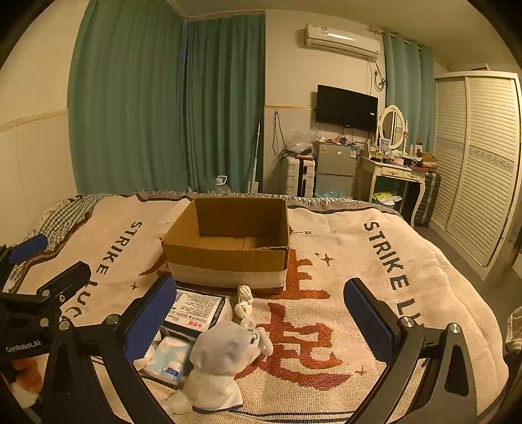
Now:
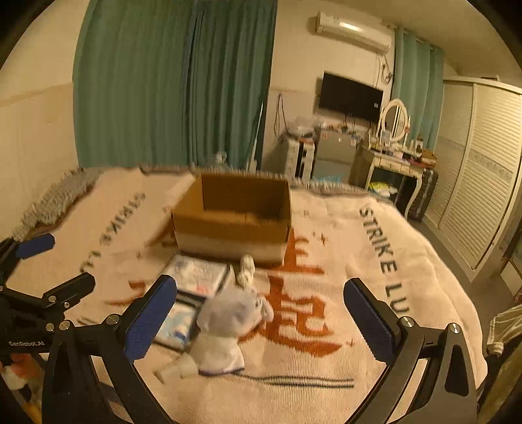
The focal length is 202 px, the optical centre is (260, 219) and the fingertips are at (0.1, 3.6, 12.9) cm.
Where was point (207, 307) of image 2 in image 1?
[199, 344]
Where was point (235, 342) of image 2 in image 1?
[232, 379]
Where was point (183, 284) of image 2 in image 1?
[175, 318]
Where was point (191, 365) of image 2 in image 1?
[184, 404]
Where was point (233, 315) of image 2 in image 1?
[225, 353]
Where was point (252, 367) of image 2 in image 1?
[251, 404]
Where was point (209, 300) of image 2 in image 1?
[202, 335]
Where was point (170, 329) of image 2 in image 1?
[162, 365]
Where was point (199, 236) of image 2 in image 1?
[193, 266]
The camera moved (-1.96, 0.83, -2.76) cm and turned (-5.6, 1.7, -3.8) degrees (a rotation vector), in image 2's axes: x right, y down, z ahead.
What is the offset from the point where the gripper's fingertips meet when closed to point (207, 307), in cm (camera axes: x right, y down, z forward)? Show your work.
Match in image 1: (199, 344)
Lens distortion: too large to triangulate
Estimated depth ≈ 23.5 cm
Right of the camera ≈ -6.8 cm
Down from the camera ≈ 11.3 cm
From the fingertips = (right, down, depth) - fingertips = (-6.8, 11.3, 23.5) - (0.1, 3.6, 12.9) = (-6.9, 7.7, 10.6) cm
Would the fingertips close on that exact spot? no
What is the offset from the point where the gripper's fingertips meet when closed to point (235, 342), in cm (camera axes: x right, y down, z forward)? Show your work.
Match in image 1: (232, 379)
Lens distortion: too large to triangulate
Estimated depth ≈ 22.0 cm
Right of the camera ≈ -3.2 cm
Down from the camera ≈ 15.7 cm
From the fingertips = (right, down, depth) - fingertips = (-3.2, 15.7, 22.0) - (0.1, 3.6, 12.9) = (-3.3, 12.1, 9.1) cm
Would the fingertips close on that exact spot? no
